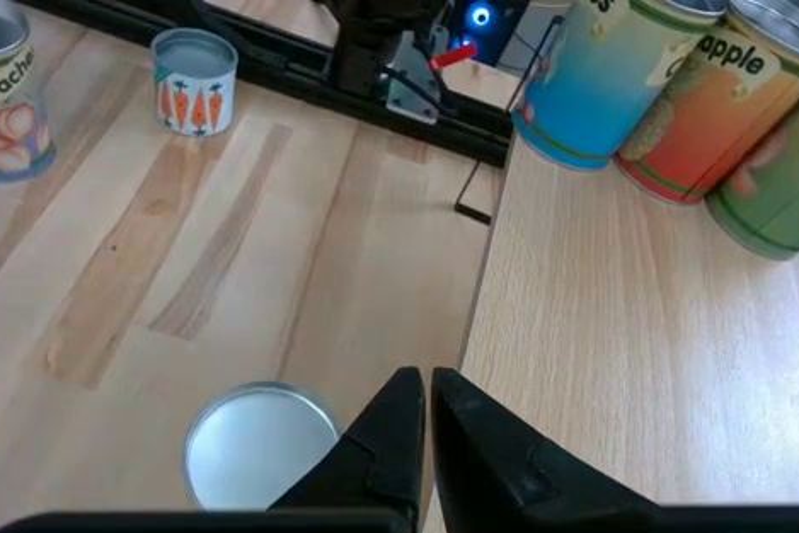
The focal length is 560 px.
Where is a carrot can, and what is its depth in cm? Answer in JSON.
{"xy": [193, 53], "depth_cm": 43.4}
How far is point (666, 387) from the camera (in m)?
0.247
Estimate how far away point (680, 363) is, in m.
0.258
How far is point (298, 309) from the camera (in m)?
0.390
